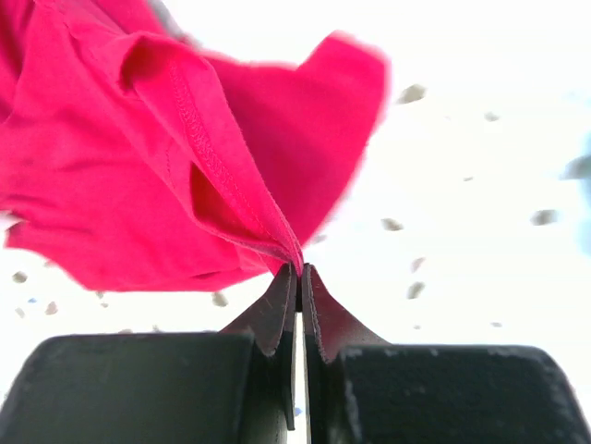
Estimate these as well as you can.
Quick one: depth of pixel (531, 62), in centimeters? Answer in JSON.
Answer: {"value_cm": 25.3}
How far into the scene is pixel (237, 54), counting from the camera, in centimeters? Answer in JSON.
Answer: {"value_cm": 26.6}
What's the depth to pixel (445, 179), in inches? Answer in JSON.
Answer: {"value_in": 11.0}
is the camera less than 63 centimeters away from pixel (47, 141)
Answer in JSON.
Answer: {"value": true}
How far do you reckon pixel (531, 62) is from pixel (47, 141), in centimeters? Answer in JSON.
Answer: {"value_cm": 36.0}
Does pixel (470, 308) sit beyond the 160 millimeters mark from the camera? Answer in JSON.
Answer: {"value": true}
